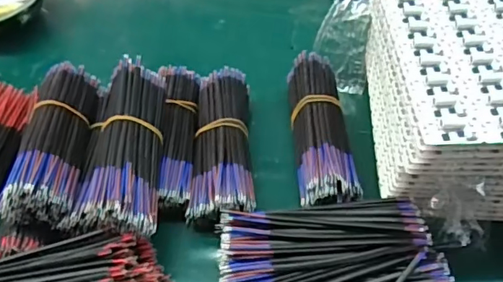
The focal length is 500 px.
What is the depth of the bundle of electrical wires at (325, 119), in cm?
43.2
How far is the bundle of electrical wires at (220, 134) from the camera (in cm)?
42.9
